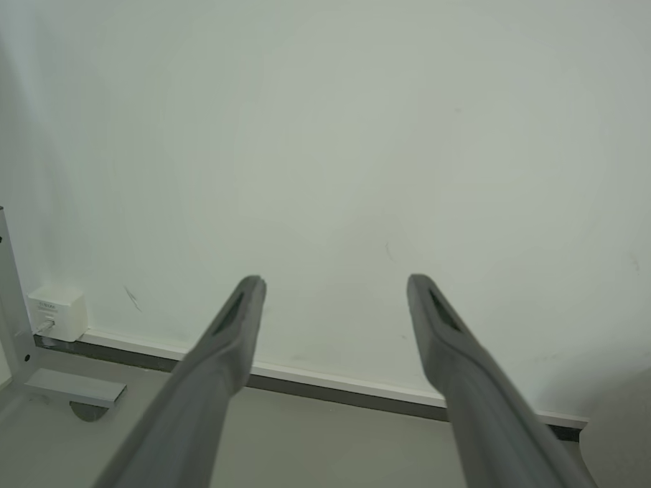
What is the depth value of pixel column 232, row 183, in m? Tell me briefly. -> From the viewpoint of this photo, pixel column 232, row 183 is 0.591 metres away.
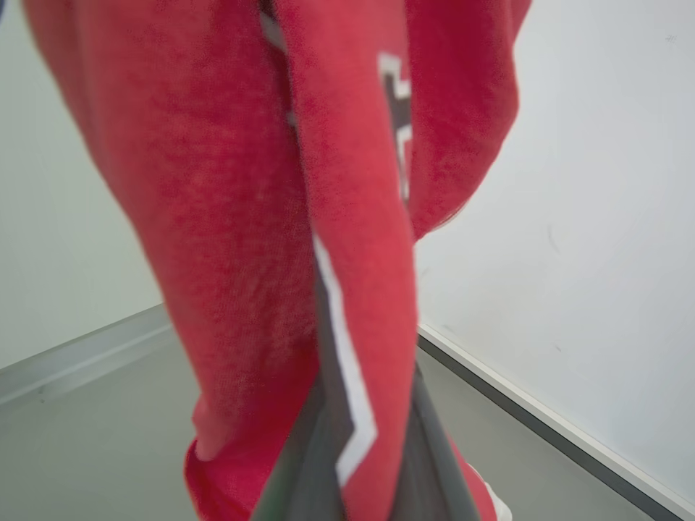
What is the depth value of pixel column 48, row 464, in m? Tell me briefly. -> From the viewpoint of this photo, pixel column 48, row 464 is 0.424 metres away.
